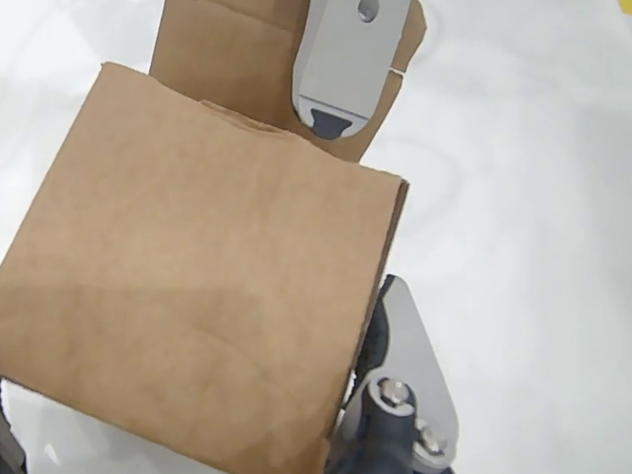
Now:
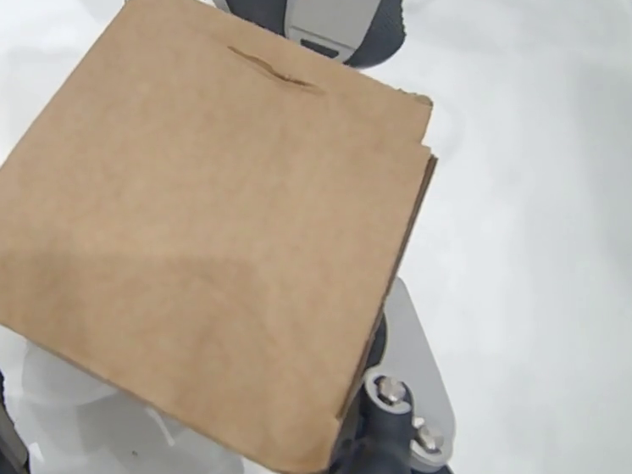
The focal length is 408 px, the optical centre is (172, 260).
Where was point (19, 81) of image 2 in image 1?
[41, 128]
